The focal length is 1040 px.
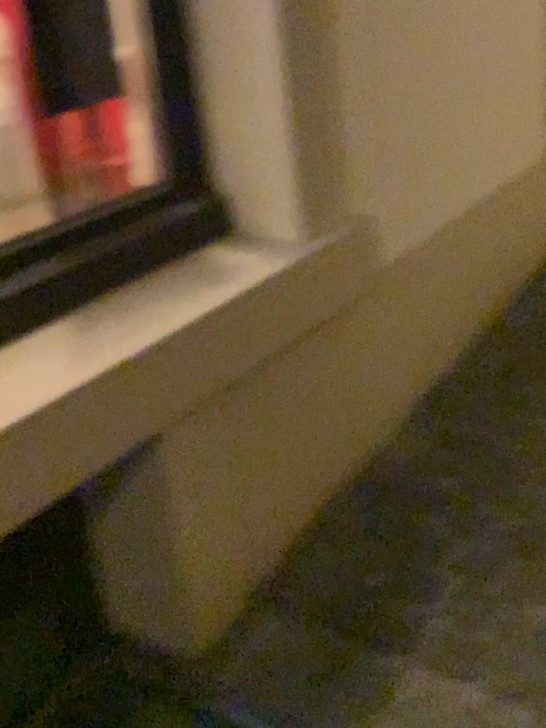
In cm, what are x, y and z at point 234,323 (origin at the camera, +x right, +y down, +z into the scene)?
(-7, -7, 183)

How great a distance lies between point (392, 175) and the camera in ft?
7.55

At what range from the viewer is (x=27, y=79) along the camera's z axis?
2026 millimetres

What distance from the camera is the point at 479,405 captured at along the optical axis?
2383 mm

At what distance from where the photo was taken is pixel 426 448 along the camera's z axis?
227 centimetres

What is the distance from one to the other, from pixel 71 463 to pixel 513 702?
0.79 meters

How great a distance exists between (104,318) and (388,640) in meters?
0.74

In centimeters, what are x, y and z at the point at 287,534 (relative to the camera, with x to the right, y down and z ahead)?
(3, 34, 209)

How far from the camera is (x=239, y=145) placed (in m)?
1.84

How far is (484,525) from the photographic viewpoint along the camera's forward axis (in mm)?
2029

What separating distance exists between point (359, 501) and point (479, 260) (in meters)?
0.93

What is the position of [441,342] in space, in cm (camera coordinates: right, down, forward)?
(42, -5, 261)

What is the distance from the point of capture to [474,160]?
8.79 feet

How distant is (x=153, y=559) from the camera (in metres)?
1.79

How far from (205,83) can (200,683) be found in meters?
1.03

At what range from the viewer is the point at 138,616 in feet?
5.98

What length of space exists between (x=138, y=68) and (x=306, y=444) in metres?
0.83
